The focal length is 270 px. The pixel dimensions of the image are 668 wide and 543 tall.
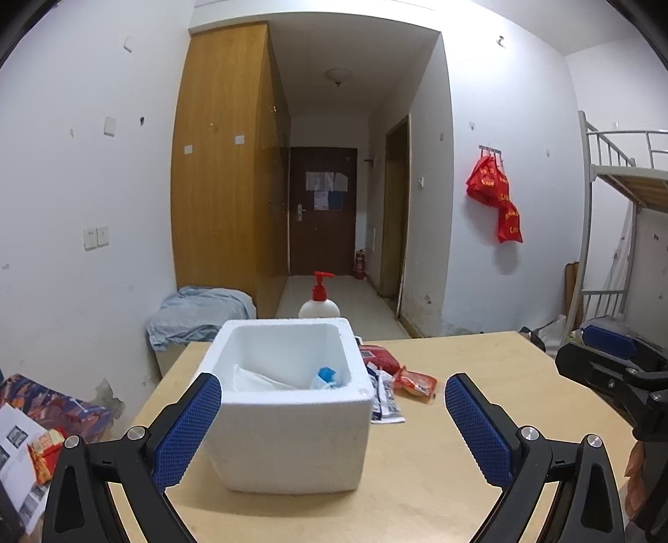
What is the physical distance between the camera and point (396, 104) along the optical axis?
2.53m

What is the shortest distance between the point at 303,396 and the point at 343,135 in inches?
170.50

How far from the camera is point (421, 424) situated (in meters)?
0.36

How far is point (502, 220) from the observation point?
5.232 feet

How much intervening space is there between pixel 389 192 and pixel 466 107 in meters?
1.61

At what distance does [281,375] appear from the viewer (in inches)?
14.54

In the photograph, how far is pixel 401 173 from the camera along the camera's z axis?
287.8 cm

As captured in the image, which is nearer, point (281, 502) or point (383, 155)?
point (281, 502)

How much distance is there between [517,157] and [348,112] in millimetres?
2752

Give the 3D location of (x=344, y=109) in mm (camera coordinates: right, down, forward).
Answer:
(159, -2377, 3449)

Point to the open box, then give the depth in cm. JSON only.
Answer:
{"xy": [286, 412], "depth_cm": 20.4}

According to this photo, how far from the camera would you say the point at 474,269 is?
1715 millimetres

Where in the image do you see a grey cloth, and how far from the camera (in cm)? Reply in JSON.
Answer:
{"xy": [199, 311], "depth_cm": 139.1}

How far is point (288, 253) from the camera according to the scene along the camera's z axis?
415.8cm

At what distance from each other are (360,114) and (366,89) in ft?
3.22

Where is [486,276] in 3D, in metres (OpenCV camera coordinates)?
(1.101, 0.019, 1.735)

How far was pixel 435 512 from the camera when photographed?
203 mm

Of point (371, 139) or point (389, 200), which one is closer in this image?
point (389, 200)

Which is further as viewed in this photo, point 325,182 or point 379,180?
point 325,182
